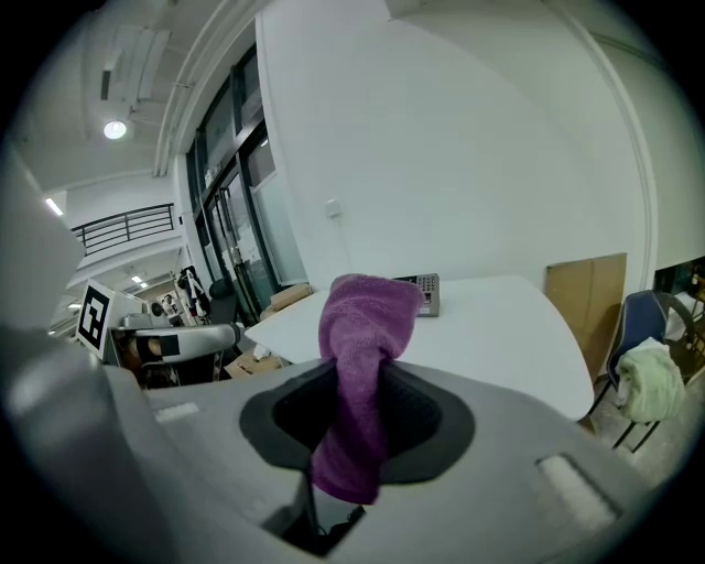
3D distance between the purple cloth near (x=365, y=318) and the surface at (x=470, y=282) (metres): 0.65
